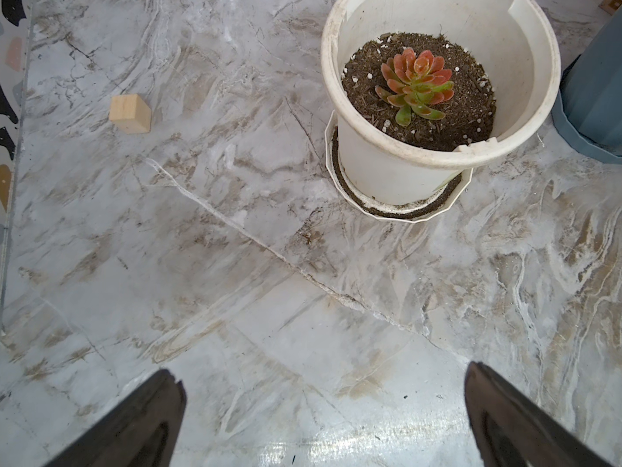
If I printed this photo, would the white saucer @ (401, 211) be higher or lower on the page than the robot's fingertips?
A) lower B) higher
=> B) higher
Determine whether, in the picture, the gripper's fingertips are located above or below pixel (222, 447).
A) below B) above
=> B) above
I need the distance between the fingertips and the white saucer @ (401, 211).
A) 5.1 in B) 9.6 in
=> B) 9.6 in
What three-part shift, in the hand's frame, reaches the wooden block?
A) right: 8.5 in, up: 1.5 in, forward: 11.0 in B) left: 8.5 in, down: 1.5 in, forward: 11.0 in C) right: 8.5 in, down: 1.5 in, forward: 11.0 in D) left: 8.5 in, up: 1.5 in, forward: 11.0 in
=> D) left: 8.5 in, up: 1.5 in, forward: 11.0 in
